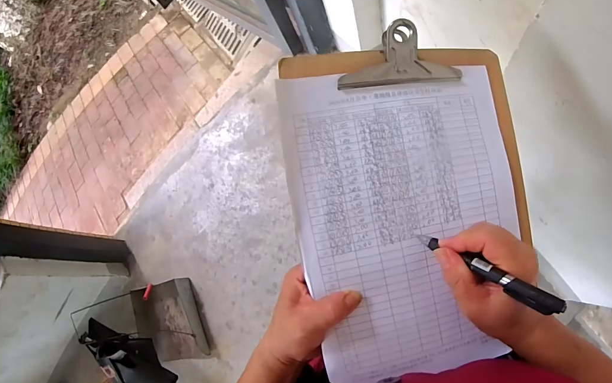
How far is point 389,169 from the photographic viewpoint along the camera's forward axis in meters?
0.32

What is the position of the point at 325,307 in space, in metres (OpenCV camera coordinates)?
(0.014, 0.096, 0.298)

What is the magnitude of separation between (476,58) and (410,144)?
0.12 m

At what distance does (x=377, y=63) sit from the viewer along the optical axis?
12.81 inches

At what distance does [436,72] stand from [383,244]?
17.2cm

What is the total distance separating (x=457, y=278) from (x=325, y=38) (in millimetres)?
1495

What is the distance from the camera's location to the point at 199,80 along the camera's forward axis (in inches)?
108.84

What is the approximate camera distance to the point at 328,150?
0.33 m

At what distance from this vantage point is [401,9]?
1103mm

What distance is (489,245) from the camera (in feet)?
0.81

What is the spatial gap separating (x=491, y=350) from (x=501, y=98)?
0.26 meters

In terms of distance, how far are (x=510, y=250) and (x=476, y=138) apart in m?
0.13

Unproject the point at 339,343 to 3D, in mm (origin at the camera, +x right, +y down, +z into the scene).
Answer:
(25, 136, 311)

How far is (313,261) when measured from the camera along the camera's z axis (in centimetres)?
31.8

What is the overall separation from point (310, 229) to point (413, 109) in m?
0.15

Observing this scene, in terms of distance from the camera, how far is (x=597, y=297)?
87.6 centimetres

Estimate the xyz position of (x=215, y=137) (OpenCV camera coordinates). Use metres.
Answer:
(-0.443, -0.255, 1.719)

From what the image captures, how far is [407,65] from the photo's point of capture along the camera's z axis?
32.0 centimetres
